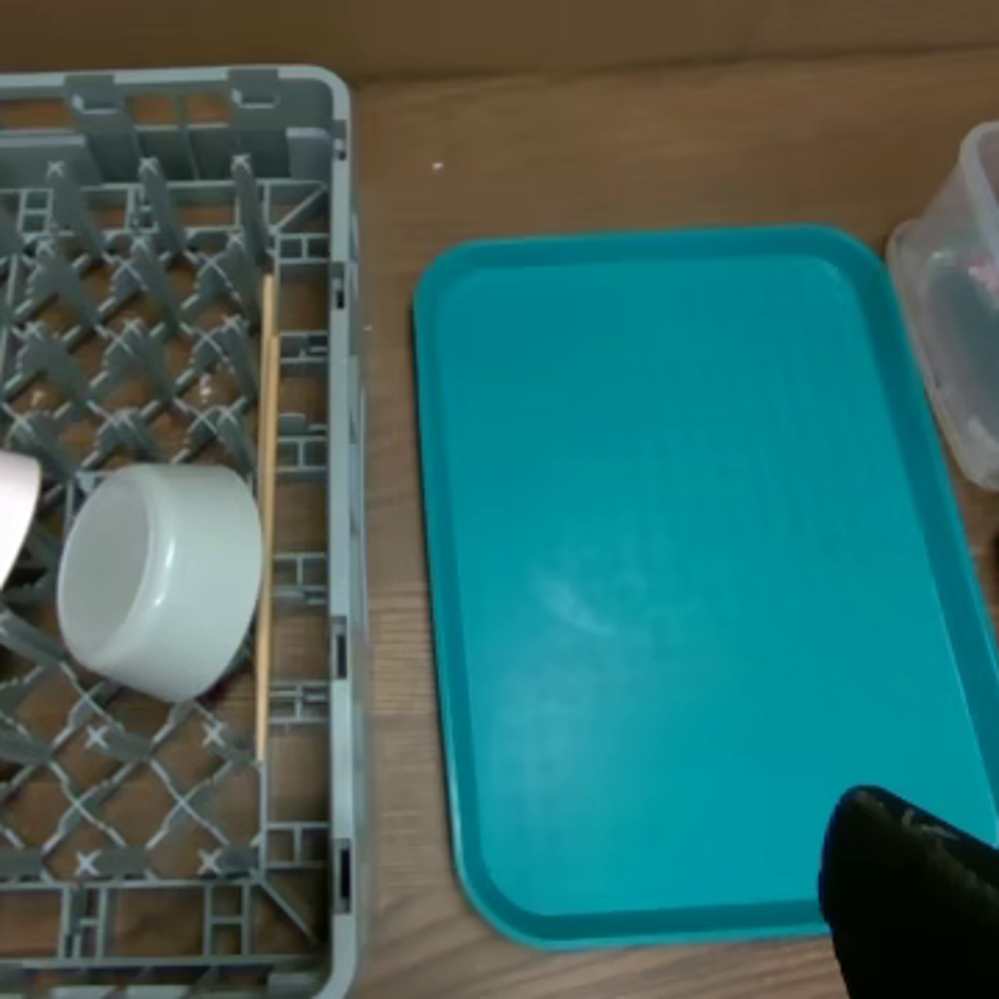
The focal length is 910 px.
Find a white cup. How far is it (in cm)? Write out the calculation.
Position in the image: (159, 570)
Edges: (138, 689), (182, 468)
Size in pixels = √((182 - 138)² + (689 - 468)²) = 225 px
Actual size ≈ 10.3 cm
Depth = focal length × actual size / size in pixels = 910 × 10.3 / 225 = 41.7 cm
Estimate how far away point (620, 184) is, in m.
0.613
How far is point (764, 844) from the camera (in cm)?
46.3
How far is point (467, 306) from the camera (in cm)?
57.5
